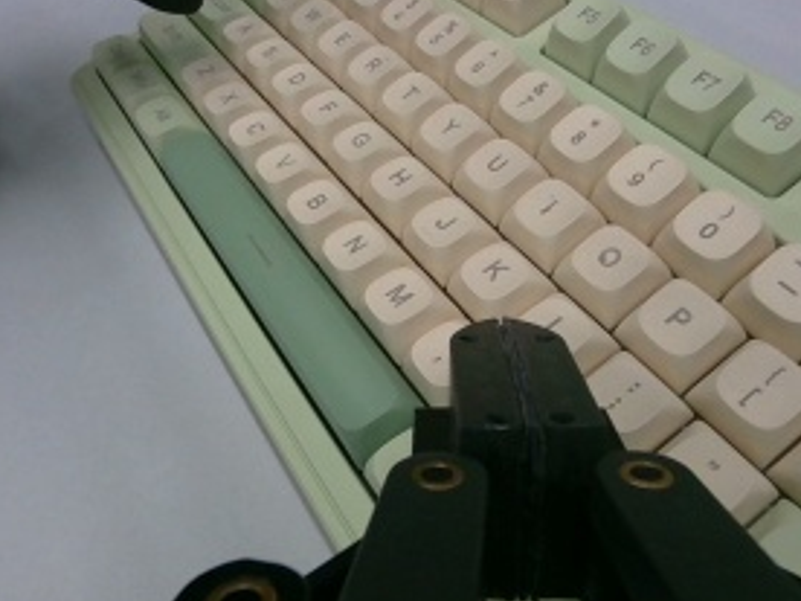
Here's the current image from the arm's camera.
**Could you tell me the width of the space bar in cm?**
1.7 cm

**Which is further off, the keyboard or the space bar?
1: the keyboard
2: the space bar**
1

**How far apart, point to point, are the space bar near 364,396 and the keyboard near 419,158?
1: 3.3 cm
2: 6.9 cm**
2

